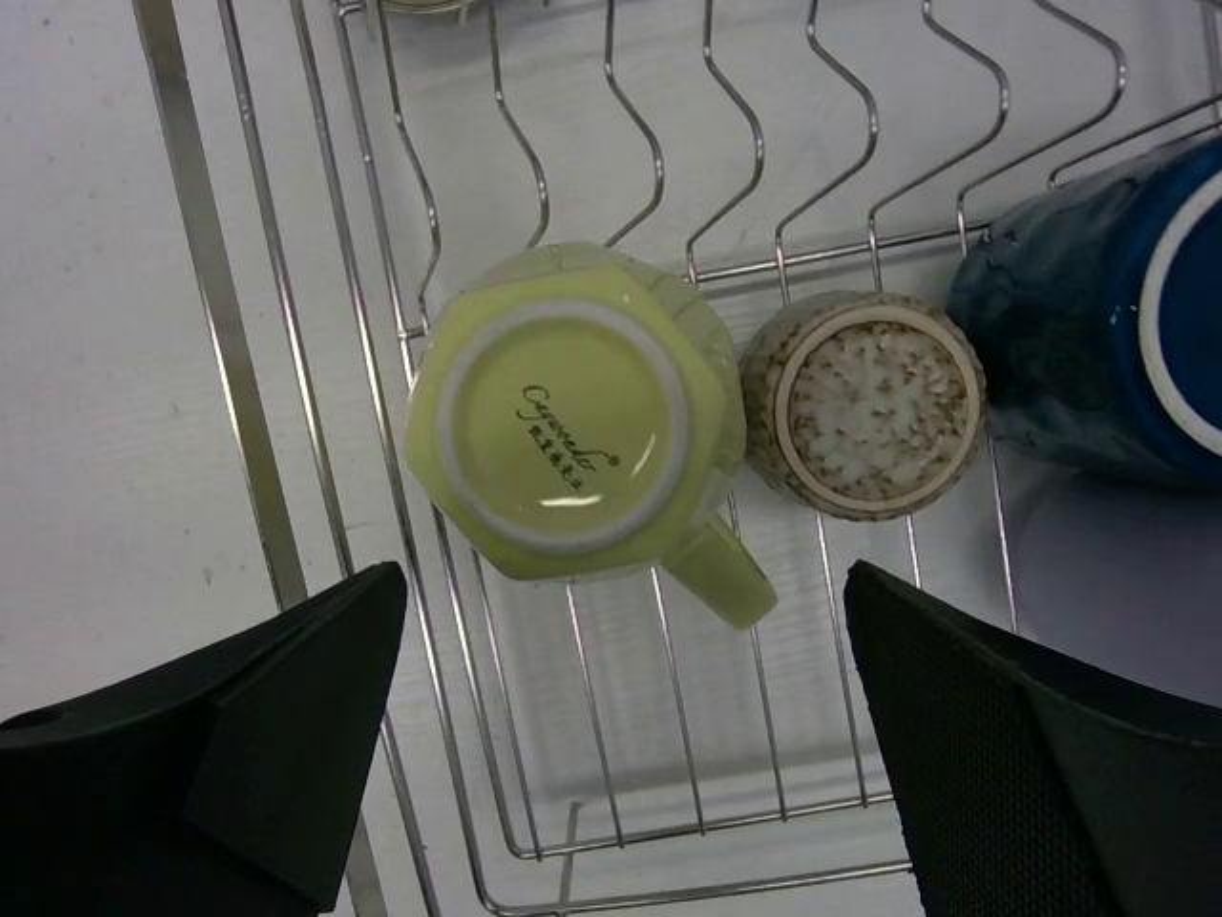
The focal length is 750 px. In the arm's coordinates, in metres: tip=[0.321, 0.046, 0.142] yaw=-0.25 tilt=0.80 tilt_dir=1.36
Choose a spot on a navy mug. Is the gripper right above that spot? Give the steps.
Navy mug: at (1089, 295)
Where the gripper would land: (619, 560)
Offset right in the picture ≈ 0.104 m
Offset up in the picture ≈ 0.056 m
Picture right, in the arm's axes = (cos(yaw), sin(yaw)) = (cos(-0.25), sin(-0.25)) = (0.969, -0.247)
Picture up, in the arm's axes = (-sin(yaw), cos(yaw)) = (0.247, 0.969)
Move = offset right × picture right + offset up × picture up = 0.104 × (0.969, -0.247) + 0.056 × (0.247, 0.969) = (0.115, 0.029) m
Target = tip + move = (0.321, 0.046) + (0.115, 0.029) = (0.436, 0.075) m
Distance to move = √(0.115² + 0.029²) = 0.119 m
Lined up (within 0.02 m)? 0.119 ≥ 0.02, so no
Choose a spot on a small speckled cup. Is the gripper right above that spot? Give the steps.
Small speckled cup: at (863, 383)
Where the gripper would land: (619, 560)
Offset right in the picture ≈ 0.065 m
Offset up in the picture ≈ 0.037 m
Picture right, in the arm's axes = (cos(yaw), sin(yaw)) = (cos(-0.25), sin(-0.25)) = (0.969, -0.247)
Picture up, in the arm's axes = (-sin(yaw), cos(yaw)) = (0.247, 0.969)
Move = offset right × picture right + offset up × picture up = 0.065 × (0.969, -0.247) + 0.037 × (0.247, 0.969) = (0.072, 0.020) m
Target = tip + move = (0.321, 0.046) + (0.072, 0.020) = (0.393, 0.066) m
Distance to move = √(0.072² + 0.020²) = 0.075 m
Lined up (within 0.02 m)? 0.075 ≥ 0.02, so no
